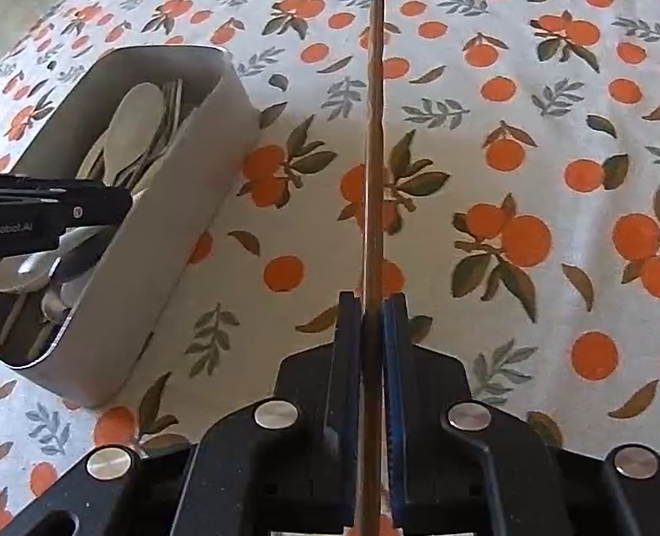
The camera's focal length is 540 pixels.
- How far would I have to move to get from the tray @ column 199, row 185 to the surface at column 342, row 70 in a straight line?
- The surface at column 342, row 70 lies at a distance from the tray @ column 199, row 185 of about 12.4cm.
- Estimate, in the real 3D scene, the distance from the surface at column 603, row 137 to the surface at column 165, row 418.
- distance from the surface at column 603, row 137 to the surface at column 165, row 418 is roughly 25.9cm
- how far away is the tray @ column 199, row 185 from the camera in this shot
- The range from the camera to the tray @ column 199, row 185 is 27.2cm.
- If you stretched a string from the surface at column 600, row 431 straight to the surface at column 285, row 349, how long would it be?
- The estimated distance from the surface at column 285, row 349 to the surface at column 600, row 431 is 13.8cm.
- So which is further, the surface at column 603, row 137 or the surface at column 106, row 107?
- In this photo, of the surface at column 603, row 137 and the surface at column 106, row 107, the more distant one is the surface at column 106, row 107.
- Say the depth of the surface at column 600, row 431.
- The image puts the surface at column 600, row 431 at a depth of 18.3cm.
- i need the depth for the surface at column 285, row 349
- From the viewpoint of this photo, the surface at column 285, row 349 is 23.9cm away.
